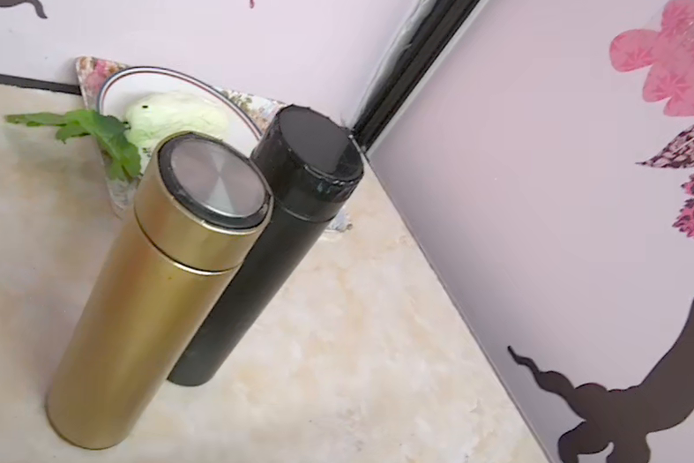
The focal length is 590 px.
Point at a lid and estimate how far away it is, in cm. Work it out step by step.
Location: (305, 154)
Endpoints: (263, 137), (352, 191)
Apparent span = √((352 - 263)² + (191 - 137)²) = 104 px
Physical span ≈ 5.9 cm
Depth = focal length · physical span / apparent span = 590 · 5.9 / 104 = 33.5 cm
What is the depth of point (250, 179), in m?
0.30
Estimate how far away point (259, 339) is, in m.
0.55
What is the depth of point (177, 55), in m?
0.69
